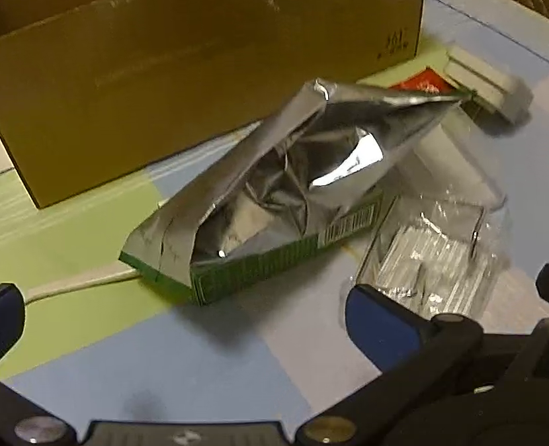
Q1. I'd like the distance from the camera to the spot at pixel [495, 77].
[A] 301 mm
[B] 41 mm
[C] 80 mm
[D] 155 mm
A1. [A]

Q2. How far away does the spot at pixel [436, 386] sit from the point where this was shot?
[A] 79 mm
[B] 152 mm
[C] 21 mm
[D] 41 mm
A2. [A]

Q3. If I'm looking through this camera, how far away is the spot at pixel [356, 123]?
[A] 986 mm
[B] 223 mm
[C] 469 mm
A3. [B]

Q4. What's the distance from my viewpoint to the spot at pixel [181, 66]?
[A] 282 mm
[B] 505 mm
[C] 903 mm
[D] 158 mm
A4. [A]

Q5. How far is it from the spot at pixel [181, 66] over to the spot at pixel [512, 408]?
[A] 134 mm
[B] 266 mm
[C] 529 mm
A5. [B]

